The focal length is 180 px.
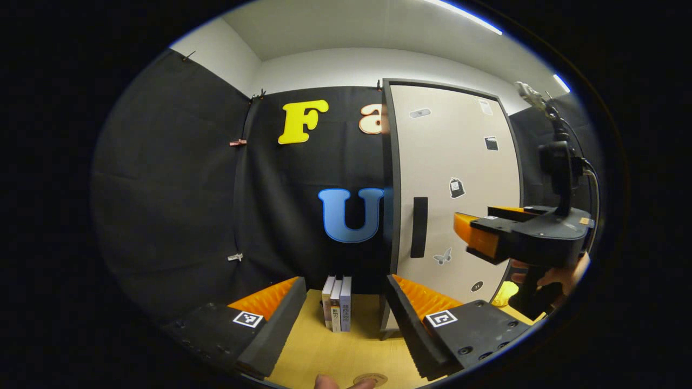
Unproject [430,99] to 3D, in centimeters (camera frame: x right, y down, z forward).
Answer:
(22.8, -29.5, 34.9)

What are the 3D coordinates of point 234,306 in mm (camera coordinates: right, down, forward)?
(-73, 82, 74)

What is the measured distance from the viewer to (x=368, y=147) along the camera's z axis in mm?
852

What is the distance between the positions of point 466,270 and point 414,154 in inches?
14.63

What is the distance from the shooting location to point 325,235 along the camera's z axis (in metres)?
0.859

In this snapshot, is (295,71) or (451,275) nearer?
(451,275)

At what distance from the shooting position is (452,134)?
339 mm

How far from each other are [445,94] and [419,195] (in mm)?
343

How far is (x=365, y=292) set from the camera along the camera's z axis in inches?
33.06

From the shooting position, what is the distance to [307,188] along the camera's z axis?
864mm

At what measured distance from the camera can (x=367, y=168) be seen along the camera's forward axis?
33.33 inches

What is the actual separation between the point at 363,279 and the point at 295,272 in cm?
38.4

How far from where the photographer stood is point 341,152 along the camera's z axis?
0.857 m

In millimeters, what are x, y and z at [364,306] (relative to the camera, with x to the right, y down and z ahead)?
(99, 624, 701)

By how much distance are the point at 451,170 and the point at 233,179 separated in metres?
1.010

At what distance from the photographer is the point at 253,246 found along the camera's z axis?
87.1 cm

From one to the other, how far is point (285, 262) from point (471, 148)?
1021 millimetres

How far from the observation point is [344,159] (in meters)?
0.855

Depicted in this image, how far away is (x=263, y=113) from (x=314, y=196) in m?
0.688

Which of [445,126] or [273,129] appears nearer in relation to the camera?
[445,126]

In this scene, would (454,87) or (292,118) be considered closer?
(454,87)
